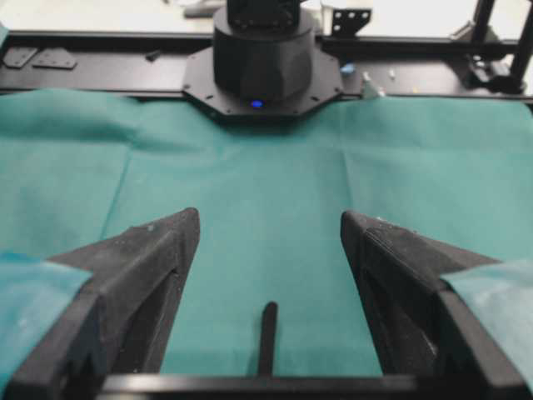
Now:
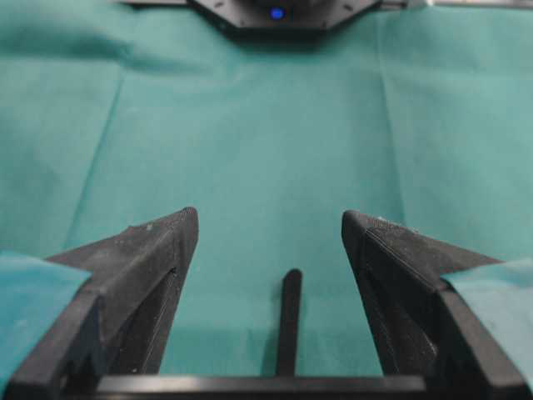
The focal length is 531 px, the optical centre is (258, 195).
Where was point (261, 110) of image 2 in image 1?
[245, 180]
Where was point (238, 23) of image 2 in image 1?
[225, 111]
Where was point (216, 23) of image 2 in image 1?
[207, 113]
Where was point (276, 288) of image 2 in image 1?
[256, 319]
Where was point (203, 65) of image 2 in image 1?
[196, 145]
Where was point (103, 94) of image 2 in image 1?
[113, 169]
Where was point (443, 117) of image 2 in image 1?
[394, 184]
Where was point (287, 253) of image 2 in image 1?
[266, 291]
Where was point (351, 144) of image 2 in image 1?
[319, 206]
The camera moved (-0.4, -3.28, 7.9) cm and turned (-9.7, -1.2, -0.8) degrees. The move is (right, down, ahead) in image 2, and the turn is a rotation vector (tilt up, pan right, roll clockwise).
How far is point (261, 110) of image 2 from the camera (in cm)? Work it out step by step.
Match in image 1: (245, 180)
Lens distortion: small
Without the rotation = (245, 180) rotated by (9.7, 1.2, 0.8) degrees = (257, 89)
Parallax in y = 89 - 110 = -21 px
Pixels from centre = 89 - 195 = -106 px
Depth = (focal length * move down - pixels from centre * move ahead) / parallax = (531 * (-3.28) - (-106) * 7.9) / (-21) = (-1741.68 - (-837.4)) / (-21) = -904.28 / (-21) = 43.1 cm
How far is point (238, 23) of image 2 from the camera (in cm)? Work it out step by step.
Match in image 1: (225, 111)
Lens distortion: small
Without the rotation = (225, 111) rotated by (9.7, 1.2, 0.8) degrees = (237, 15)
Parallax in y = 15 - 23 = -8 px, too small to triangulate
Estimated depth ~ 44.9 cm
